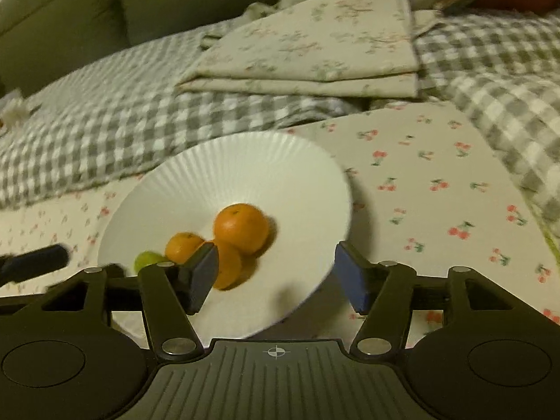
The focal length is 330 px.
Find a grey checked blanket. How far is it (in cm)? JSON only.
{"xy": [545, 89], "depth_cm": 21.9}
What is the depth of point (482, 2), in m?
0.41
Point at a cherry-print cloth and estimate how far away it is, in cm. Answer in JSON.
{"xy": [436, 203], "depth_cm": 22.8}
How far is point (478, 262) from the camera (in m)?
0.18
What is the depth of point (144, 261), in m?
0.23
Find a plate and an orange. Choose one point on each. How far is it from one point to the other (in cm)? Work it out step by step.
Plate: at (285, 175), depth ~ 28.5 cm
Orange: at (240, 226), depth ~ 24.2 cm
Difference in the image plane ~ 5.0 cm
Depth difference = 28.5 - 24.2 = 4.3 cm
Straight-line distance = sqrt(difference in the image plane**2 + depth difference**2) = sqrt(5.0**2 + 4.3**2) = 6.6 cm
